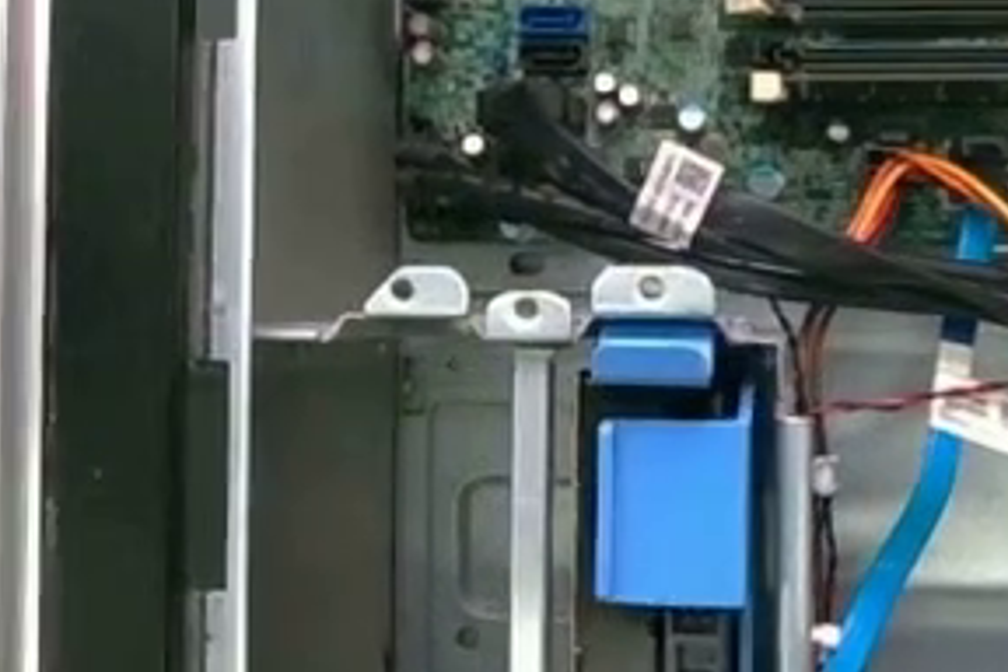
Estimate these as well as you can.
Width of the blue block at <670, 477> please.
Answer: 2.2 centimeters
Give me the range from the camera to the blue block at <670, 477>.
Answer: 19.6 centimeters
